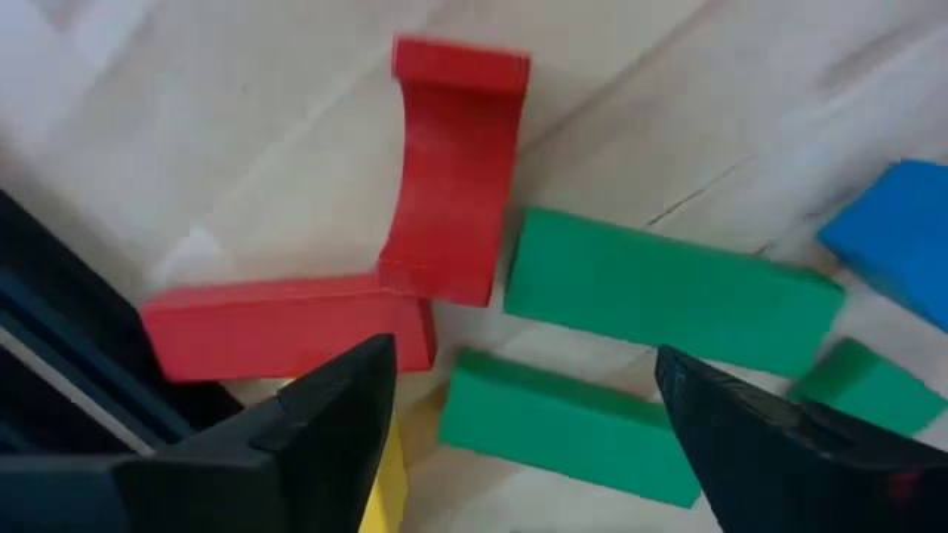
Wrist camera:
Operator: Does the yellow block at pixel (390,487) fall short of being as close to the camera as the red block at pixel (462,80)?
Robot: yes
Operator: Would sliding the blue block at pixel (886,234) a little leftward in the image bring it nearer to the red block at pixel (462,80)?
Robot: yes
Operator: With only leftward moves allowed in the camera's view, which of the blue block at pixel (886,234) or the yellow block at pixel (390,487) should be moved to close the gap between them?
Robot: the blue block
